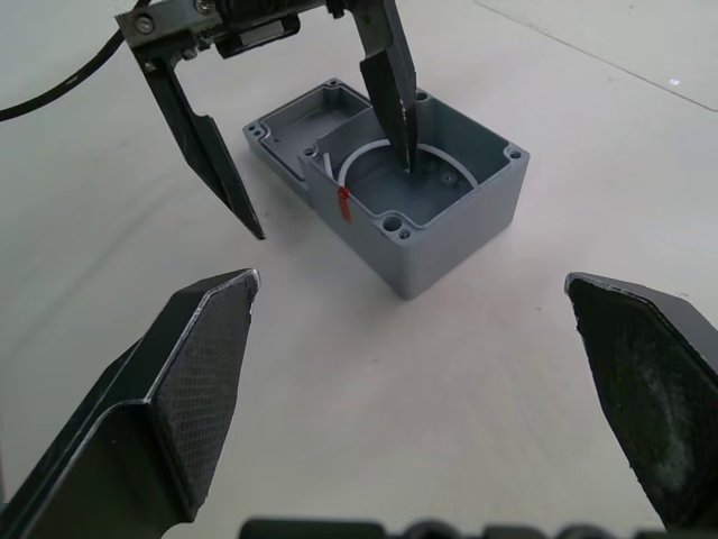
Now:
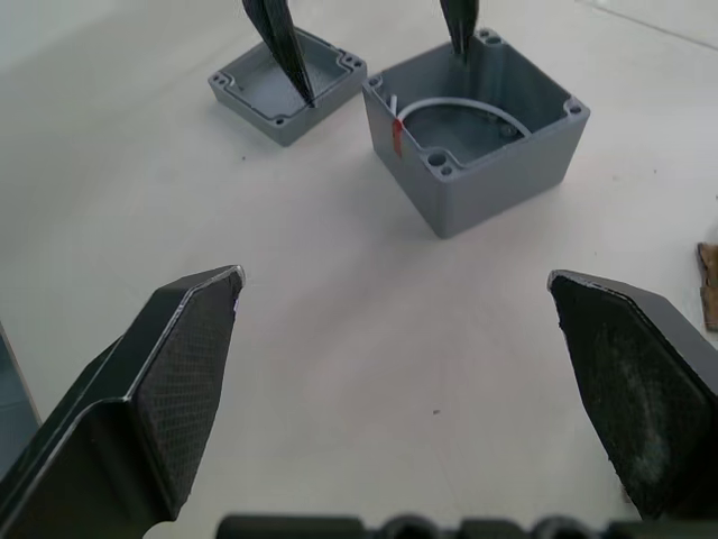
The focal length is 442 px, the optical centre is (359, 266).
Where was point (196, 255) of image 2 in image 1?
hidden
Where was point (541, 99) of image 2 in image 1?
moved
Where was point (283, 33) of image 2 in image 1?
moved
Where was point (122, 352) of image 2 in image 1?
on the gripper
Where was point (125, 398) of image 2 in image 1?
on the gripper
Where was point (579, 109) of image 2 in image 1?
moved
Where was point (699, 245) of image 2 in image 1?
out of view
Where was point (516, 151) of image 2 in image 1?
moved
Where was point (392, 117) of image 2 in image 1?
moved
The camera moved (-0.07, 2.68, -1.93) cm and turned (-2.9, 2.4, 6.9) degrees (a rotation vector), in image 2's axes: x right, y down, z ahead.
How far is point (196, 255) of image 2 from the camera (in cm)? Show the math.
Match in image 1: hidden, so can't triangulate
Depth ≈ 23.9 cm
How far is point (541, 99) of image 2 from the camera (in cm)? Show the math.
Match in image 1: it moved, so can't triangulate
Depth ≈ 20.9 cm
